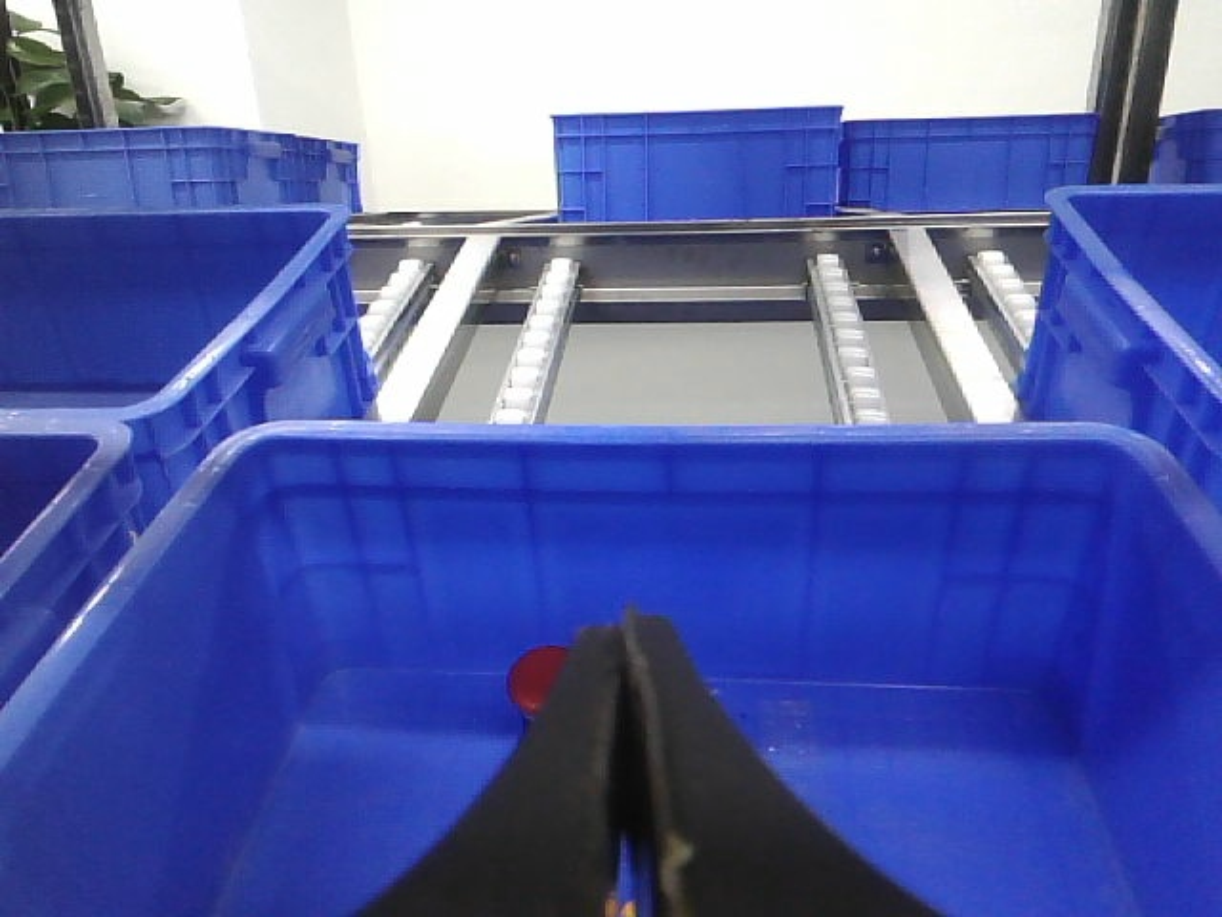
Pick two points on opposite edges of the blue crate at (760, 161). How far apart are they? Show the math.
Actual size ≈ 37.7 cm
Edges: (557, 168), (835, 161)
Apparent size = sqrt((835 - 557)^2 + (168 - 161)^2) = 278 px
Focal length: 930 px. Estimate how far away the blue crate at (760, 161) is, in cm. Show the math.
Depth = focal length * actual size / apparent size = 930 * 37.7 / 278 = 126.1 cm
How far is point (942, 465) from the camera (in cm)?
41.8
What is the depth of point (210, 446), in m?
0.515
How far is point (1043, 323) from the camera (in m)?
0.663
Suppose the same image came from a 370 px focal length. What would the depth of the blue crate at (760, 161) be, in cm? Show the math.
Depth = focal length * actual size / apparent size = 370 * 37.7 / 278 = 50.2 cm
